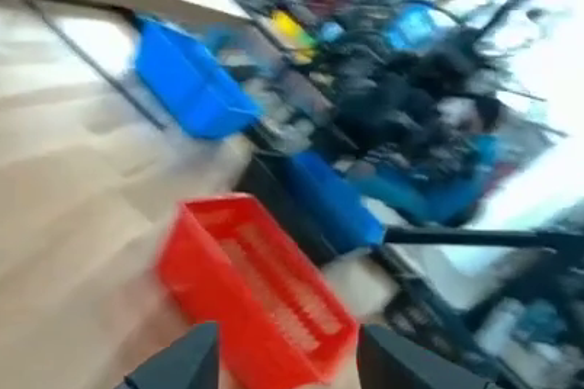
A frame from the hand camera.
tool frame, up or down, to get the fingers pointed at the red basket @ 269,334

down

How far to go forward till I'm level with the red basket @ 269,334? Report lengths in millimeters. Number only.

175

